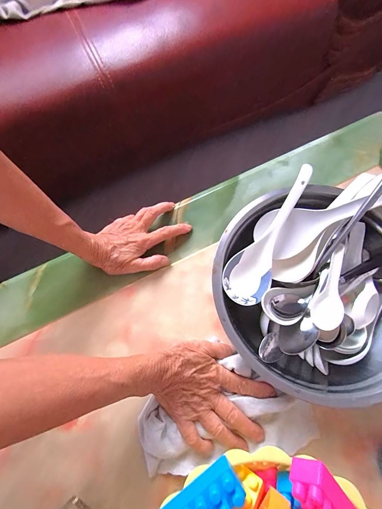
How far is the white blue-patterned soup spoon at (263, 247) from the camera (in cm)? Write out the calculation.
Opposite edges: (311, 173), (226, 291)
True span across the line of sight: about 19.5 cm
Span in the image = sqrt((311 - 226)^2 + (291 - 173)^2) = 145 px
Focal length: about 250 px
Depth = focal length * true span / span in the image = 250 * 19.5 / 145 = 33.6 cm
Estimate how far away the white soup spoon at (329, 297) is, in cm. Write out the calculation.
Opposite edges: (333, 253), (332, 330)
True span across the line of sight: about 9.6 cm
Span in the image = sqrt((333 - 332)^2 + (330 - 253)^2) = 77 px
Depth = focal length * true span / span in the image = 250 * 9.6 / 77 = 31.2 cm
